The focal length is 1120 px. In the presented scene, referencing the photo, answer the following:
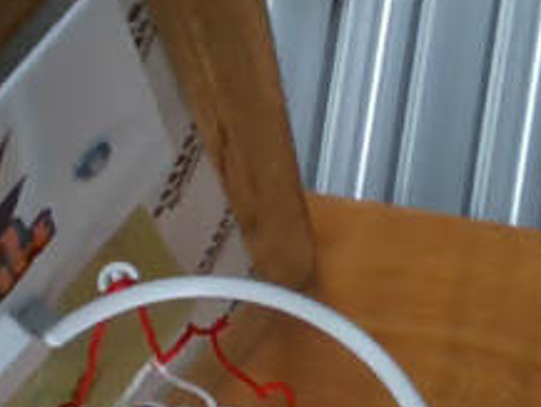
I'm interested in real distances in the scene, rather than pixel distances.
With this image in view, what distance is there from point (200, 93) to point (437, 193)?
26.7cm

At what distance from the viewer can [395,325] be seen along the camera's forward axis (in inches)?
21.62

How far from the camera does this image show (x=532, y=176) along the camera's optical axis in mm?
574

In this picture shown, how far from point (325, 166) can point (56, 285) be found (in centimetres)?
25.4

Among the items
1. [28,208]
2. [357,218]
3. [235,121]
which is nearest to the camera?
[28,208]

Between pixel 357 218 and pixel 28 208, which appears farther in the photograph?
pixel 357 218

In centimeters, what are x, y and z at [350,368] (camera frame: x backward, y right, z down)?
(-54.3, 3.8, 7.9)

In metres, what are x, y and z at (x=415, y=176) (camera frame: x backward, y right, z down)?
(-0.561, 0.070, -0.013)

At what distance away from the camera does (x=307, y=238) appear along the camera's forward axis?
1.591 ft

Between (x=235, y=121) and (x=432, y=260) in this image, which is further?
(x=432, y=260)

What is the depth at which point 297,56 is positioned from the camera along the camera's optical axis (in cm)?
55.3

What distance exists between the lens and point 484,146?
57.0 cm

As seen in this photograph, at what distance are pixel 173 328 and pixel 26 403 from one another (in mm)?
62

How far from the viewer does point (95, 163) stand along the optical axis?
0.917ft

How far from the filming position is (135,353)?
36.0 cm

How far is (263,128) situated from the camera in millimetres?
362

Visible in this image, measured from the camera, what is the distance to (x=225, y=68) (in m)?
0.314

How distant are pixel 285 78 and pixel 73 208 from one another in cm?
27.5

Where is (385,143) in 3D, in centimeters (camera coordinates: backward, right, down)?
(-55.9, 5.6, -2.9)

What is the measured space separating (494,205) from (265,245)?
155 millimetres

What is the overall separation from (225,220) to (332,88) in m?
0.159

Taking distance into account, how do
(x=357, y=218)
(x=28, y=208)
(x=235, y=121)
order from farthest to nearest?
(x=357, y=218)
(x=235, y=121)
(x=28, y=208)
